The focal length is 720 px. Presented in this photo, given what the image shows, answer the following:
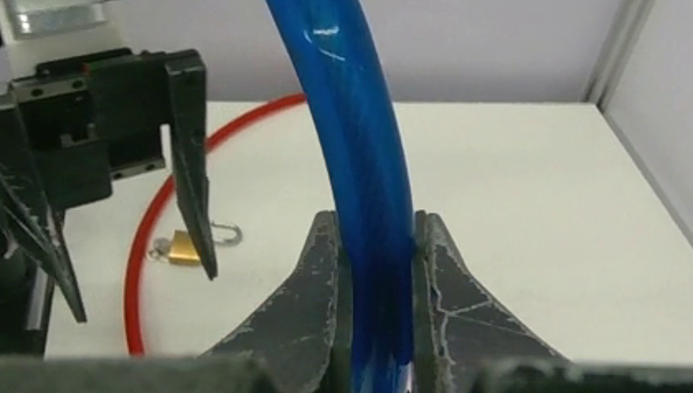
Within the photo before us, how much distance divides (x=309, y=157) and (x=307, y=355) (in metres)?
0.78

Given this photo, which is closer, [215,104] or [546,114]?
[215,104]

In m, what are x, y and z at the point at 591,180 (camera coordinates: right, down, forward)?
(0.316, -0.020, 0.898)

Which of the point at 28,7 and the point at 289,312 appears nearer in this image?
the point at 289,312

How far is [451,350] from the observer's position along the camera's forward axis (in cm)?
7.9

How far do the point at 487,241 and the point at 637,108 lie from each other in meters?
0.35

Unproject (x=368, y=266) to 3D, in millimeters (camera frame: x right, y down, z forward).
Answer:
(4, 11, 114)

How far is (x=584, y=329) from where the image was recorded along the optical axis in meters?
0.72

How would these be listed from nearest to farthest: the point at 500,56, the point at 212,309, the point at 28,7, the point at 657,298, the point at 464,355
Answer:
the point at 464,355 → the point at 28,7 → the point at 212,309 → the point at 657,298 → the point at 500,56

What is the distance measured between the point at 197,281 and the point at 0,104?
37.0cm

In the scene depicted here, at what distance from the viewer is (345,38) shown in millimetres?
101

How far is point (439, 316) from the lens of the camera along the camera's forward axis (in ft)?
0.30

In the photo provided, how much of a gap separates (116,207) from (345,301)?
70.5 cm

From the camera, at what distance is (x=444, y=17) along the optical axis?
919 mm

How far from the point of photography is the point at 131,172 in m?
0.45

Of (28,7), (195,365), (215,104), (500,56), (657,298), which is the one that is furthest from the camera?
(500,56)

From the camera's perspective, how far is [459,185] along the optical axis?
2.809 ft

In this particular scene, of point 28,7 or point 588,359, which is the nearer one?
point 28,7

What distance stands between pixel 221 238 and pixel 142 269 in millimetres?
84

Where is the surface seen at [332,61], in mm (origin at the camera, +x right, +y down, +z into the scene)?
(-2, -19, 102)

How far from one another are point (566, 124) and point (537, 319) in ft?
1.17

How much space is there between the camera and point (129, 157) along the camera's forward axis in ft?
1.45

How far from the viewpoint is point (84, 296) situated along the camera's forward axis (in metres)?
0.68
